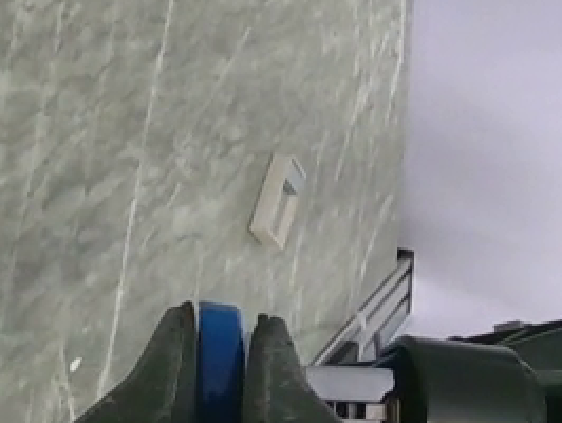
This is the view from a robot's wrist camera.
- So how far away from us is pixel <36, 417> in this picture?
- 13.5 inches.
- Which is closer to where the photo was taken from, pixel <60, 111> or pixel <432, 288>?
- Pixel <60, 111>.
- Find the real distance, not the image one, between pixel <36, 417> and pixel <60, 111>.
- 5.0 inches.
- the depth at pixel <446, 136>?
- 32.7 inches.
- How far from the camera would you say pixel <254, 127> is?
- 19.5 inches.
